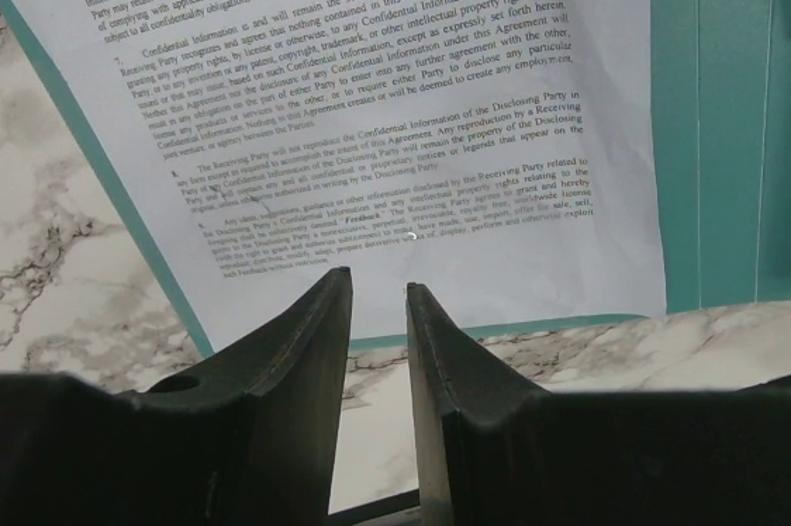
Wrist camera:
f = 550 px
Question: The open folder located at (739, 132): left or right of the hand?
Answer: right

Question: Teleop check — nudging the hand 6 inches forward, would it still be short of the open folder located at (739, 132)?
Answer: no

